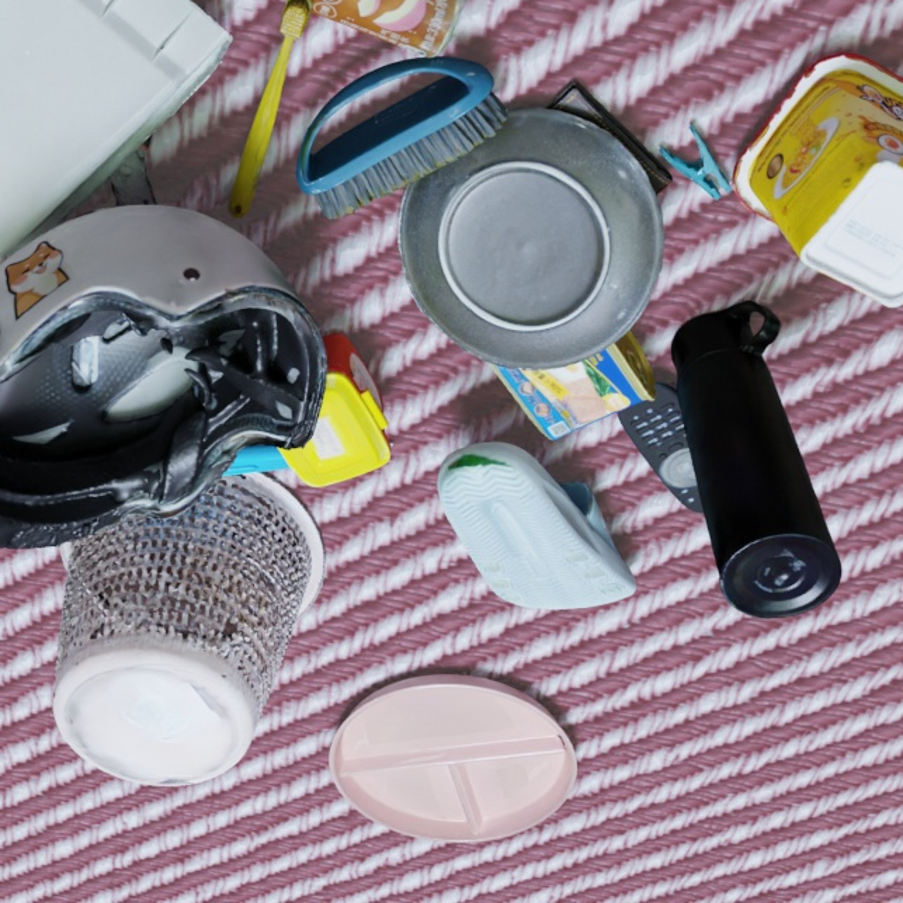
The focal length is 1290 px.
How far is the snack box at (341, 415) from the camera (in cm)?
94.1
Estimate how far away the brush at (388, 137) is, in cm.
82.1
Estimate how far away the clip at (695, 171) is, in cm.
84.5
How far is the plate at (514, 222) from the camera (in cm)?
84.8
